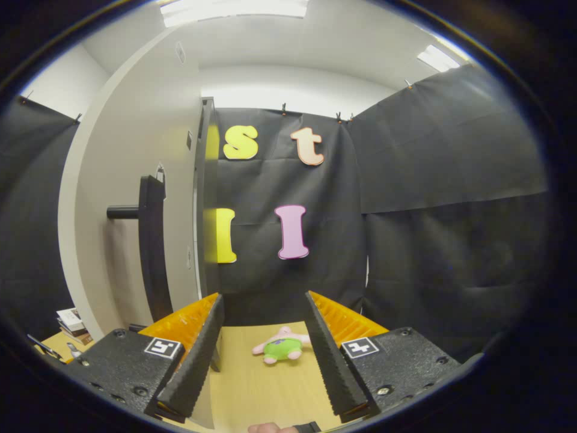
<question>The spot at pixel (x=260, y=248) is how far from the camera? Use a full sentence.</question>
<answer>In this image, the depth of the spot at pixel (x=260, y=248) is roughly 36.0 inches.</answer>
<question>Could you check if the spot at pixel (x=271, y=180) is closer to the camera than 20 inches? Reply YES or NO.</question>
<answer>NO</answer>
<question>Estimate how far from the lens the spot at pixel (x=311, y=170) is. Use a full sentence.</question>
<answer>The scene depth at the spot at pixel (x=311, y=170) is 39.6 inches.</answer>
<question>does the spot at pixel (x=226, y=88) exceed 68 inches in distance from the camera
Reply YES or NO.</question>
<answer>NO</answer>
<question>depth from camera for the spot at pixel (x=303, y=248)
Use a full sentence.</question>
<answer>The spot at pixel (x=303, y=248) sits 36.8 inches from the camera.</answer>
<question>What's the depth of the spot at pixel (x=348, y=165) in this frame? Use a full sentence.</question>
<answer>The depth of the spot at pixel (x=348, y=165) is 41.0 inches.</answer>
